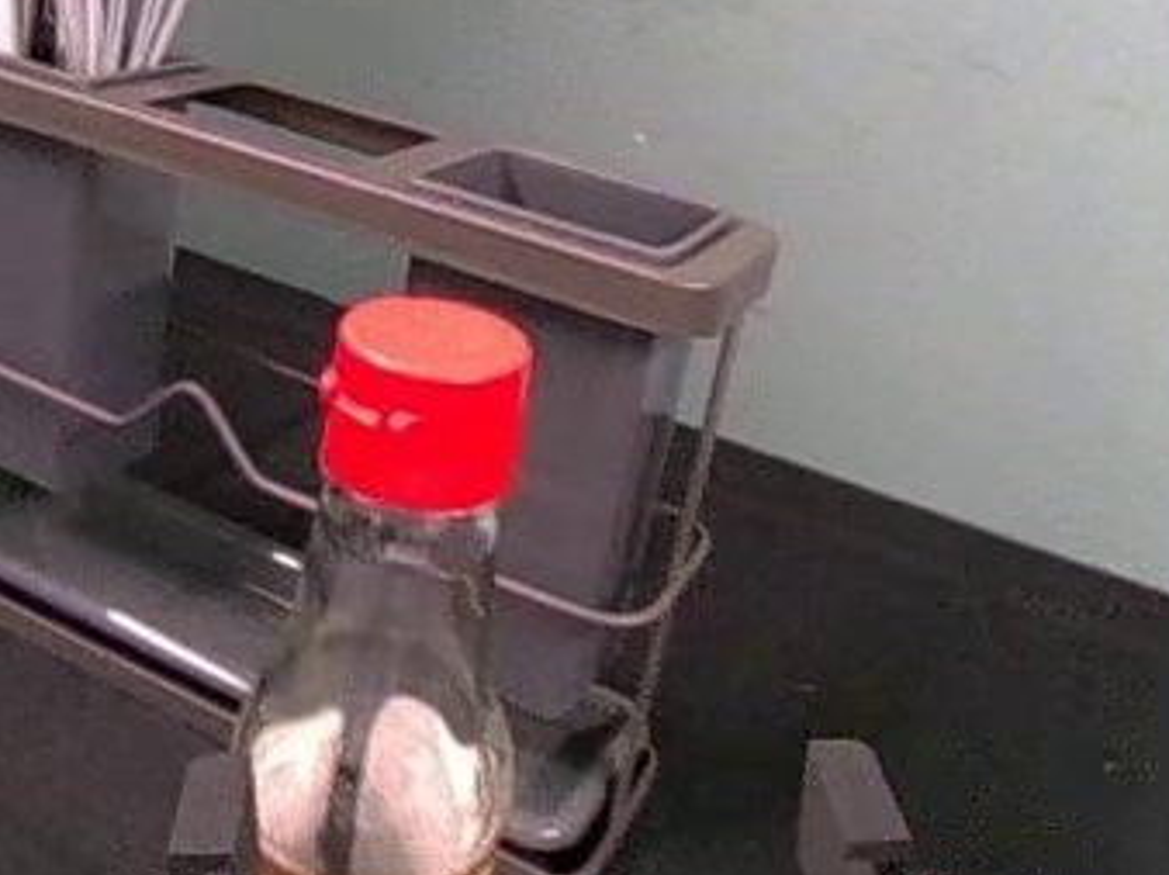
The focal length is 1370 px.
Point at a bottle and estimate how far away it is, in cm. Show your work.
Position in the image: (382, 793)
Edge pixels: (250, 700), (506, 719)
Apparent size = √((506 - 250)² + (719 - 700)²) = 257 px
Actual size ≈ 4.1 cm
Depth = focal length · actual size / apparent size = 1370 · 4.1 / 257 = 21.9 cm
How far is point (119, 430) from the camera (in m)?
0.391
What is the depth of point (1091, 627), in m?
0.483
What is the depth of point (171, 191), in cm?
38.0
